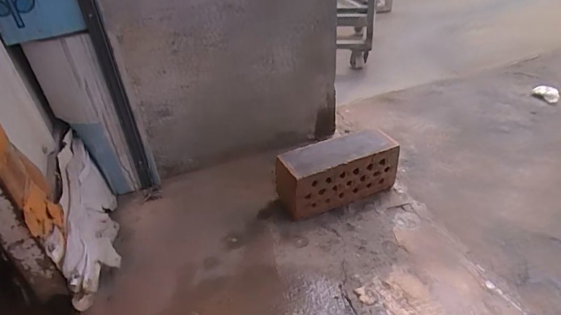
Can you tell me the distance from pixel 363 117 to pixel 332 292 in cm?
55.4

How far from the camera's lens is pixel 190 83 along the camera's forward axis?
0.78 m

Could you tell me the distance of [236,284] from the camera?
2.102 feet

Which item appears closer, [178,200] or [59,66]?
[59,66]

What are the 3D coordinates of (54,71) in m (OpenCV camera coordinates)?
(-0.370, -0.140, 0.654)

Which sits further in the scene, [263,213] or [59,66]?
[263,213]

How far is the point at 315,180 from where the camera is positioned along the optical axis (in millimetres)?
708

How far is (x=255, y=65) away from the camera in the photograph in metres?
0.81

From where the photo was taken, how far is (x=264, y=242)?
0.70 meters

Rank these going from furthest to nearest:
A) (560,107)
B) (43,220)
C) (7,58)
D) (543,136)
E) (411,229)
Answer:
(560,107), (543,136), (411,229), (7,58), (43,220)

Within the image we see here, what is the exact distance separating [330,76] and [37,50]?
21.26 inches

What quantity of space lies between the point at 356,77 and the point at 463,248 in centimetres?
118.8

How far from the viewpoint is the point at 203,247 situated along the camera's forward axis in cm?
70.2

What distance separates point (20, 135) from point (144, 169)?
25.0 centimetres

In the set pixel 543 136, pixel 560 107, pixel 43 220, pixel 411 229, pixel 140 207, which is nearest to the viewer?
pixel 43 220

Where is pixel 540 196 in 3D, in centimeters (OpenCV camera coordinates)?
(52.0, 7.8, 80.1)

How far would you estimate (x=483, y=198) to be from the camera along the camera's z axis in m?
0.80

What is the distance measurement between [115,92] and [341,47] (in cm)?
117.7

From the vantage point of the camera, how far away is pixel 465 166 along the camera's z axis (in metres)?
0.91

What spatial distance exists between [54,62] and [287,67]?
1.451 ft

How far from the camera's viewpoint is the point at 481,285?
0.61 meters

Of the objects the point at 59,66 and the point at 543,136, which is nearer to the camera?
the point at 59,66

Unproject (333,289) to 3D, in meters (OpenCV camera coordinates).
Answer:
(0.082, 0.205, 0.620)
